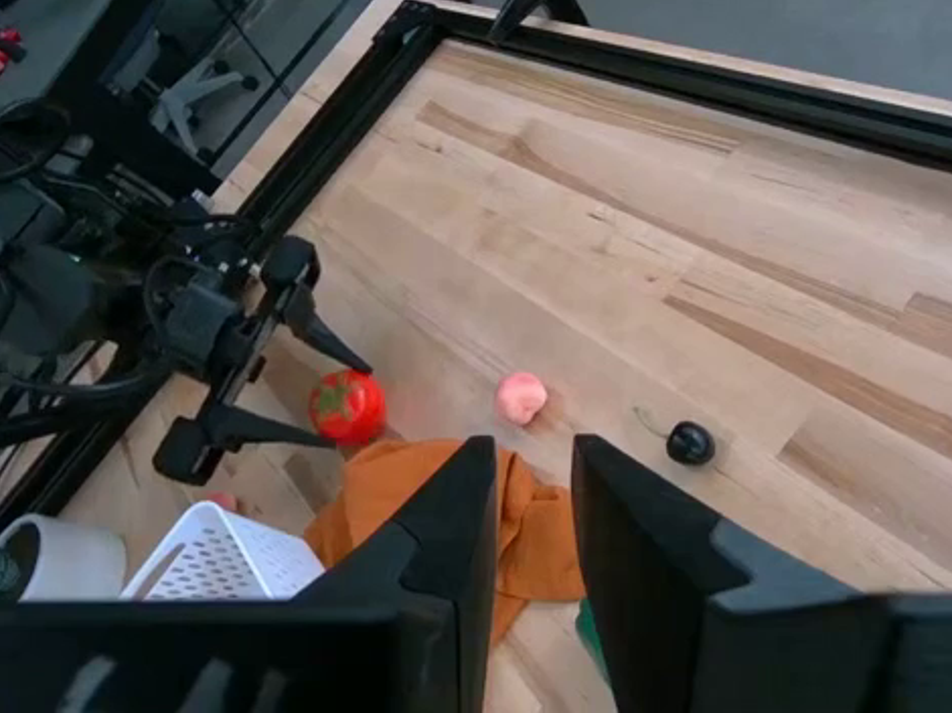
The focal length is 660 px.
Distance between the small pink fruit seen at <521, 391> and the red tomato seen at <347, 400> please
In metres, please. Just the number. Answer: 0.129
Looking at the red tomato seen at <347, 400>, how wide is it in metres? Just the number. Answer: 0.052
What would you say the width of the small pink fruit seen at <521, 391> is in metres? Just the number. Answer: 0.031
